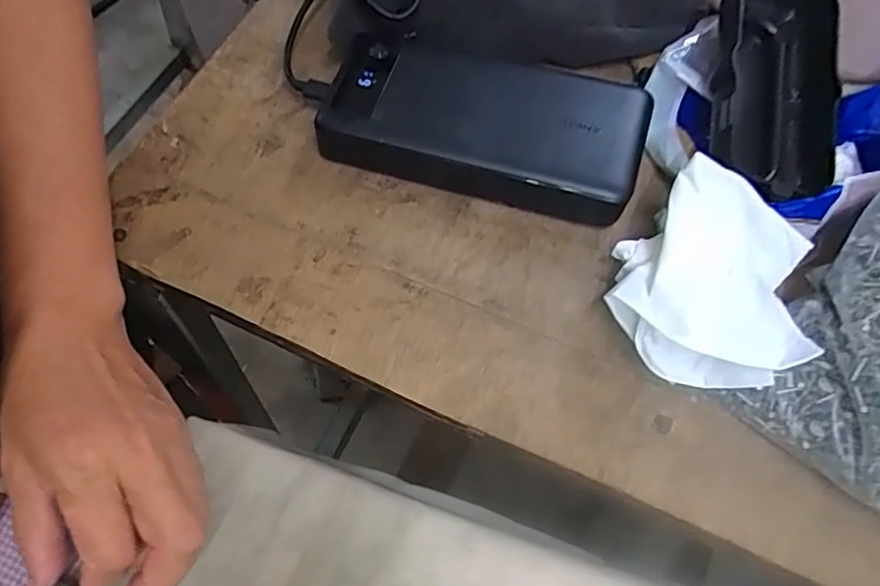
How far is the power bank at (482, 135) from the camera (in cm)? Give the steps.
Edges: (327, 93), (640, 164)
Actual size ≈ 16.1 cm
Size in pixels = √((640 − 327)² + (164 − 93)²) = 321 px
Focal length ≈ 600 px
Distance = focal length × actual size ÷ size in pixels = 600 × 16.1 ÷ 321 = 30.1 cm
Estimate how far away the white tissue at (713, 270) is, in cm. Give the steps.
Edges: (701, 153), (701, 388)
Actual size ≈ 9.9 cm
Size in pixels = 388 − 153 = 235 px
Distance = focal length × actual size ÷ size in pixels = 600 × 9.9 ÷ 235 = 25.3 cm
